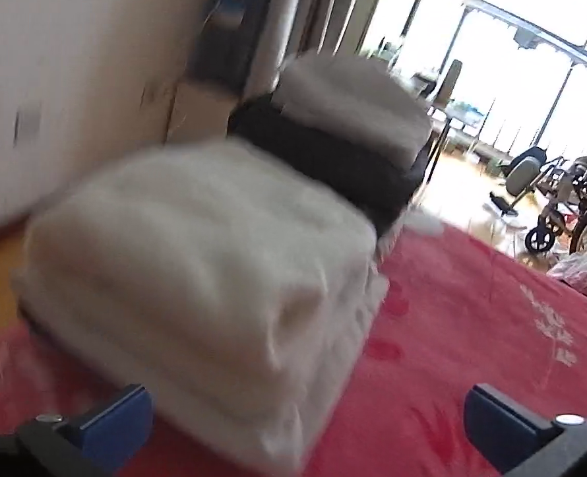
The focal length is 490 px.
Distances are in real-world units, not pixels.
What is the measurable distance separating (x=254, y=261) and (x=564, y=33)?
3.440 m

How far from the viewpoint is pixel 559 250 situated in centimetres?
217.1

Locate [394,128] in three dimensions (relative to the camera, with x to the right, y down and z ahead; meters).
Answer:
(0.142, -0.159, 0.682)

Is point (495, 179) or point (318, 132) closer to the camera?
point (318, 132)

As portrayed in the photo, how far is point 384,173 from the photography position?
64.3 cm

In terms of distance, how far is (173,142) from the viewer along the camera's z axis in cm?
179.6

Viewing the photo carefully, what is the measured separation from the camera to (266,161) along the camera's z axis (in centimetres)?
54.2

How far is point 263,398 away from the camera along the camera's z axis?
1.020ft

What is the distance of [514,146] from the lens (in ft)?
10.516

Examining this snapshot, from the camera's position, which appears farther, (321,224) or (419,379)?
(419,379)

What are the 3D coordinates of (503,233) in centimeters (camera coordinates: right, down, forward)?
(106.5, -3.5, 234.6)

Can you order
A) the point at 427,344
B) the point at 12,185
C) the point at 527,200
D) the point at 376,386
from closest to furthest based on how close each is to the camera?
the point at 376,386
the point at 427,344
the point at 12,185
the point at 527,200

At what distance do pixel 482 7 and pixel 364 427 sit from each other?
10.961 feet

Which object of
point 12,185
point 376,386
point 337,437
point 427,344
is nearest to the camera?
point 337,437

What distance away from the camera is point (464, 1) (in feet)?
9.897

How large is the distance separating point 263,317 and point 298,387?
0.256 feet

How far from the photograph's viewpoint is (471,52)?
3133mm

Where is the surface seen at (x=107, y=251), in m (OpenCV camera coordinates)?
(-0.125, 0.008, 0.314)

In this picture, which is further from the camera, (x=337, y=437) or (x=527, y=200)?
(x=527, y=200)

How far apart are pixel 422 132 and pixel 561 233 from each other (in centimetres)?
190.0

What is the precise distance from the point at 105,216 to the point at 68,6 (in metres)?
1.076

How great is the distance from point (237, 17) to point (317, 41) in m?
0.312

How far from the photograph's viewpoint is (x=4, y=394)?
35.0cm
